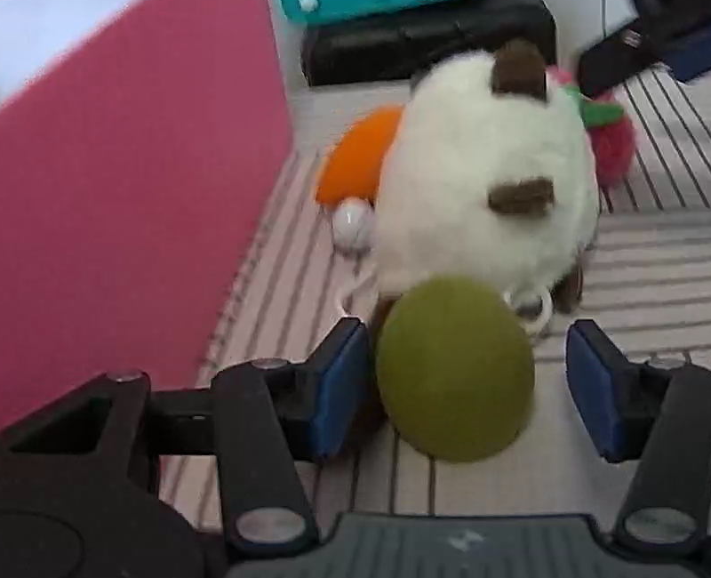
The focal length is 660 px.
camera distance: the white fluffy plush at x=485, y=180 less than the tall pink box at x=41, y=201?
Nope
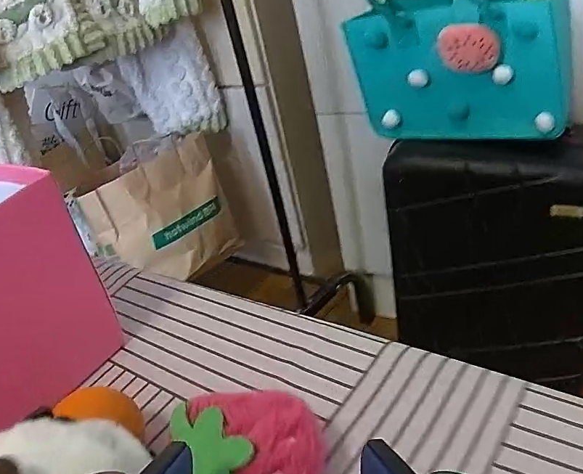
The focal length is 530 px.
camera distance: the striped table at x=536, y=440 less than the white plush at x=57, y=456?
Nope
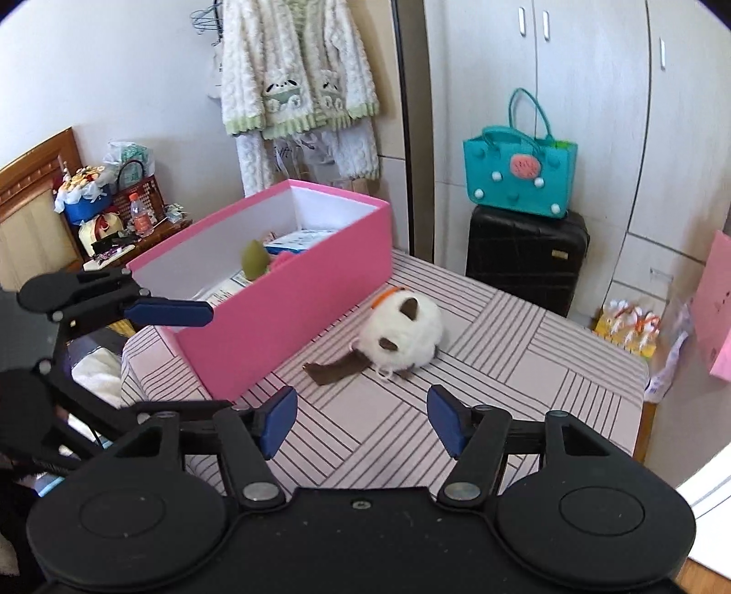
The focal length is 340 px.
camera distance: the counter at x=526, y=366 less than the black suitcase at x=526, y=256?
Yep
